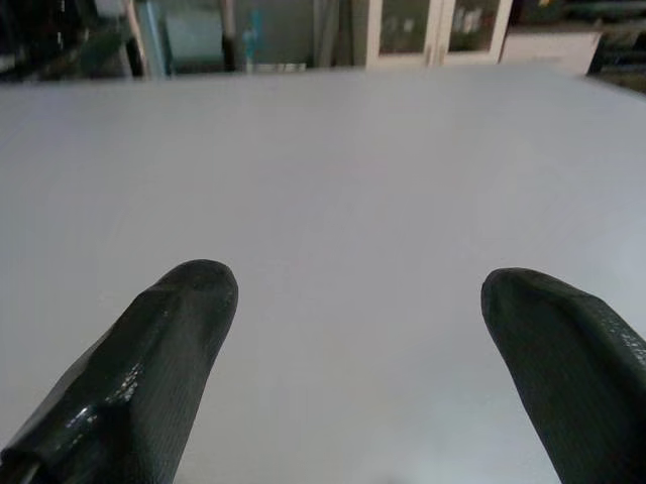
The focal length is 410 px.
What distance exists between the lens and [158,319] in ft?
0.225

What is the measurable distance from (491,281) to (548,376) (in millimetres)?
27

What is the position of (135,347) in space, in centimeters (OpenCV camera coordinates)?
(-2.9, 1.6, 6.3)

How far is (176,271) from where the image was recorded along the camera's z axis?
3.50 inches

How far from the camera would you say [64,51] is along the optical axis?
0.857 meters

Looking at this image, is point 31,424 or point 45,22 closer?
point 31,424

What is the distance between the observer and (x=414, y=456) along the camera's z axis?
136 millimetres

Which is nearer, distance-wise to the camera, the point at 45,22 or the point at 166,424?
the point at 166,424

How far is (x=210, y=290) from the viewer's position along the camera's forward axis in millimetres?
90

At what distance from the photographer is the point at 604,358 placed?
2.52 inches

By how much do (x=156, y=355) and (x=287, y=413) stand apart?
0.095 meters

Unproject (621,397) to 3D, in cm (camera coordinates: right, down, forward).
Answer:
(4.4, 2.3, 6.1)

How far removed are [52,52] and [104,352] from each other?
101.5 cm

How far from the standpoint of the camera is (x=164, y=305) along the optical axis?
2.84 inches

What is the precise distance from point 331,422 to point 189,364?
8.6 centimetres

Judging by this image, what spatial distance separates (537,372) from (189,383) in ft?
0.225

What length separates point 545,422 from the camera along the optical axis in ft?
0.265

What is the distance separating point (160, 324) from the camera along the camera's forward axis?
0.223ft

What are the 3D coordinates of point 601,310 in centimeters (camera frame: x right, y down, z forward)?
(4.7, 1.2, 7.0)
